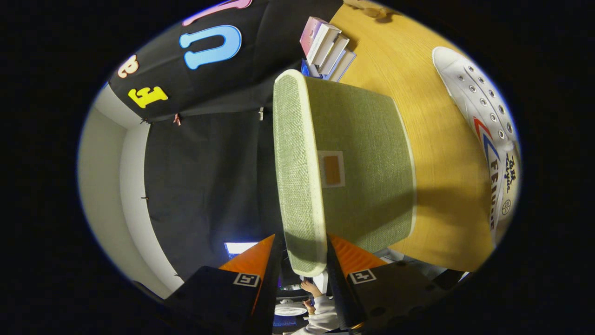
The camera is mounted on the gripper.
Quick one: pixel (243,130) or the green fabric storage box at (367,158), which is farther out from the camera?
pixel (243,130)
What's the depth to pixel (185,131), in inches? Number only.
35.1
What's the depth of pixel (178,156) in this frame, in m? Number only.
0.871
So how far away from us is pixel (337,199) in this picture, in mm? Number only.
163
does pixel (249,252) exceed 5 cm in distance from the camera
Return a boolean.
True
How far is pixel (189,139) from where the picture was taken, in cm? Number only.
89.9
